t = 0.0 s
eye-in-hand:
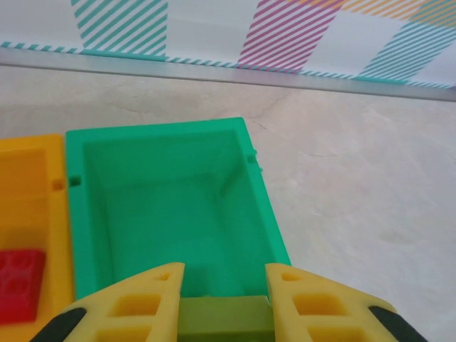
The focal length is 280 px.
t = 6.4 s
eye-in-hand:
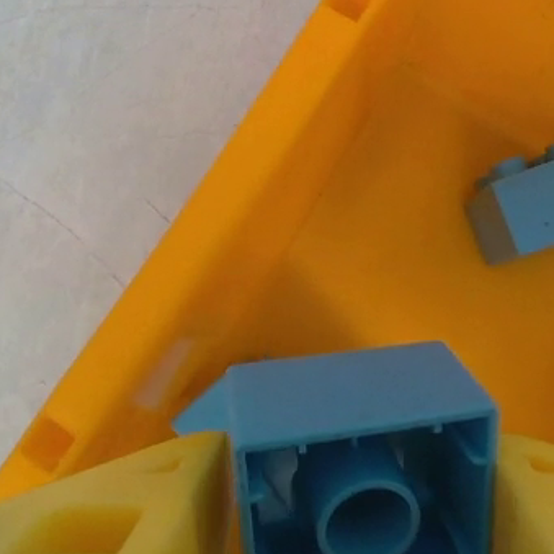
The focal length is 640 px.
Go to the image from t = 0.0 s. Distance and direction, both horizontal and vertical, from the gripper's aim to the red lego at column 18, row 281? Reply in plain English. Move 135 mm to the left and 71 mm down.
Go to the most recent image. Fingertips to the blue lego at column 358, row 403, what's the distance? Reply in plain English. 18 mm away.
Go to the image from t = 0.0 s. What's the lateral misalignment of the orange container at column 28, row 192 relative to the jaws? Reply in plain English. Roughly 145 mm to the left.
